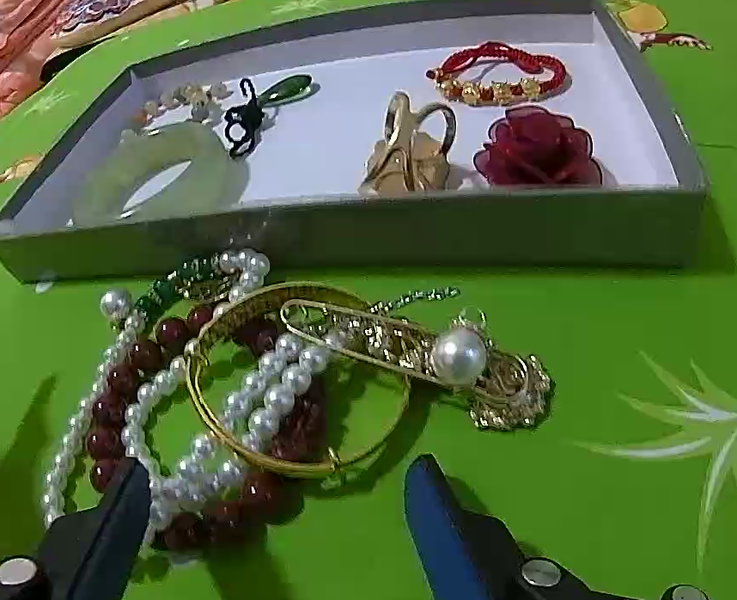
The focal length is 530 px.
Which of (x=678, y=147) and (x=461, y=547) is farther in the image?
(x=678, y=147)

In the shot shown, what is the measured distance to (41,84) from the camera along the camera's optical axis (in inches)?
43.24

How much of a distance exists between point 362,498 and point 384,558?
1.7cm

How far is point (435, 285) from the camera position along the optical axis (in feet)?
0.545

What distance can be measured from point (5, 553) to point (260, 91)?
0.262m

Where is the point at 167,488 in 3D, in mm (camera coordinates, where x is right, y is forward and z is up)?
(-50, 121, -48)

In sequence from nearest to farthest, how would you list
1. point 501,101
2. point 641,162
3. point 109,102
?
point 641,162, point 501,101, point 109,102

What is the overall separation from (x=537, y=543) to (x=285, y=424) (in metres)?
0.070

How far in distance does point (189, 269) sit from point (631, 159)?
17.4 cm

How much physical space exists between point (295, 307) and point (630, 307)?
0.101 m

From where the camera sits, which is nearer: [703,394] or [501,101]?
[703,394]

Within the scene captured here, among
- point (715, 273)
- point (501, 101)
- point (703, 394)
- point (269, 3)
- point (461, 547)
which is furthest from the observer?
point (269, 3)

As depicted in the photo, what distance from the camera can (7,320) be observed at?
0.209 m

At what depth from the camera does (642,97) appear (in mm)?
185

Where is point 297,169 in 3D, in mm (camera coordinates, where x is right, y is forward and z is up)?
(-29, 221, 56)

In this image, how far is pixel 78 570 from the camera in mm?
65

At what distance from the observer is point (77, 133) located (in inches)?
10.39

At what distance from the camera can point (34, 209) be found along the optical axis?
0.233 m

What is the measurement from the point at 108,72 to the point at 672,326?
48.3 cm

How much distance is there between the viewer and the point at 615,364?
13.6cm

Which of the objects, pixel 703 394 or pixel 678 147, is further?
pixel 678 147

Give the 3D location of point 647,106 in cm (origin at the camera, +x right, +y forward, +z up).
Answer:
(11.3, 18.0, 7.7)

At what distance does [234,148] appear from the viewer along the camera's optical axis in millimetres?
242
